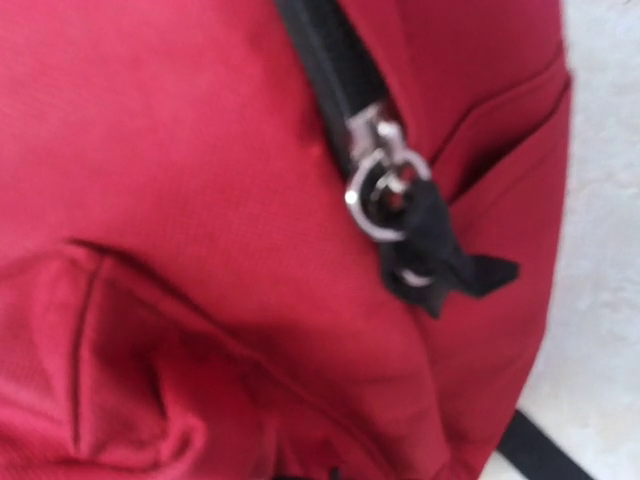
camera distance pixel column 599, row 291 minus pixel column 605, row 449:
40 millimeters
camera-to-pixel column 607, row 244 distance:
291 millimeters
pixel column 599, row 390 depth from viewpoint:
254 millimeters
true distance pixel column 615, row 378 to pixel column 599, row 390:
12 millimeters
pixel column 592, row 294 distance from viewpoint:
279 millimeters
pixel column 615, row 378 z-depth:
254 millimeters
